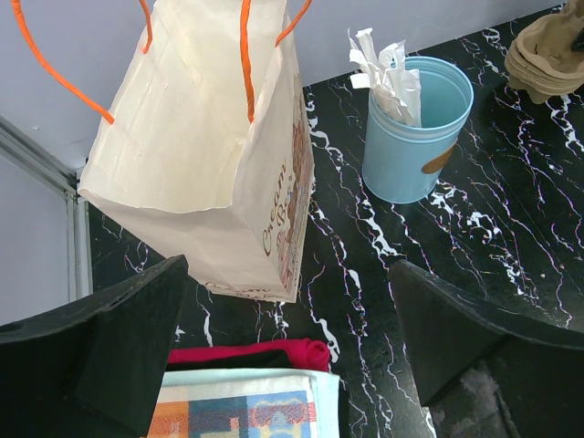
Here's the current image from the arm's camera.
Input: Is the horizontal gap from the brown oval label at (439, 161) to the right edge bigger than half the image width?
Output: No.
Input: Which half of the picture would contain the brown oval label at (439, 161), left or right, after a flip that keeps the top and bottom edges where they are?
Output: Left.
